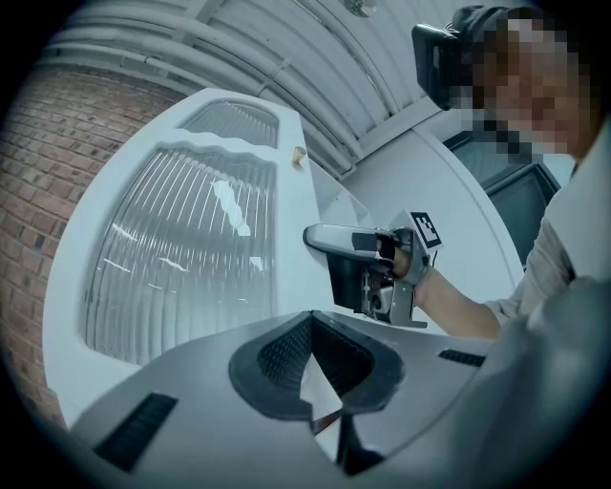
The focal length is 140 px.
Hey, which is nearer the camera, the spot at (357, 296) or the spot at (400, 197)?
Between the spot at (357, 296) and the spot at (400, 197), the lens is nearest to the spot at (357, 296).

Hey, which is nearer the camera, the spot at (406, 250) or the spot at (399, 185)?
Between the spot at (406, 250) and the spot at (399, 185), the lens is nearest to the spot at (406, 250).

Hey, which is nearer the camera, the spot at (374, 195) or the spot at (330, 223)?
Between the spot at (374, 195) and the spot at (330, 223), the lens is nearest to the spot at (330, 223).

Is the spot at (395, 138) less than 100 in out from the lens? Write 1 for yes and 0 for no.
1

